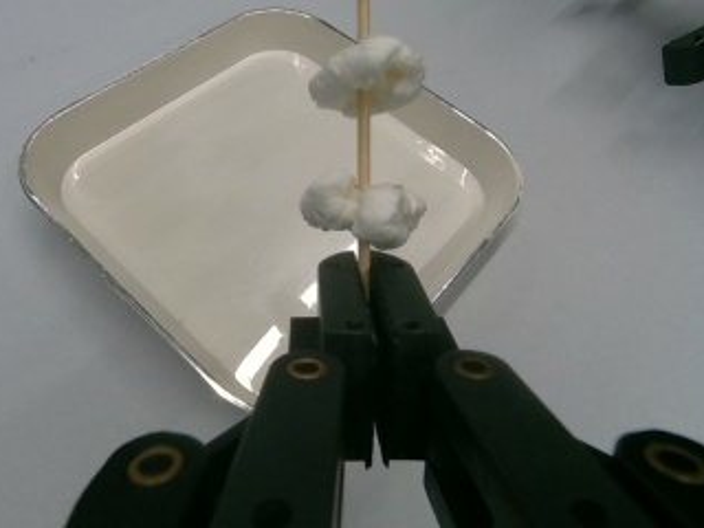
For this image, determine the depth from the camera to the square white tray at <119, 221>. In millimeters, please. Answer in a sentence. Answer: It's 171 mm away.
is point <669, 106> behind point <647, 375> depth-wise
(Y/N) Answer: Y
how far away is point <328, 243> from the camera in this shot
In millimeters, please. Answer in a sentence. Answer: I'd say 184 mm.
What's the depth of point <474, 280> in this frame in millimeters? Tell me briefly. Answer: Maybe 190 mm.
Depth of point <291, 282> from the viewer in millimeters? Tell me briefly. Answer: Close to 172 mm.
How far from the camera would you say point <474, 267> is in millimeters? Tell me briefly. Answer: Around 193 mm.
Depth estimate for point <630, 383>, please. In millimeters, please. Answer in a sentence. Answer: The depth is 180 mm.
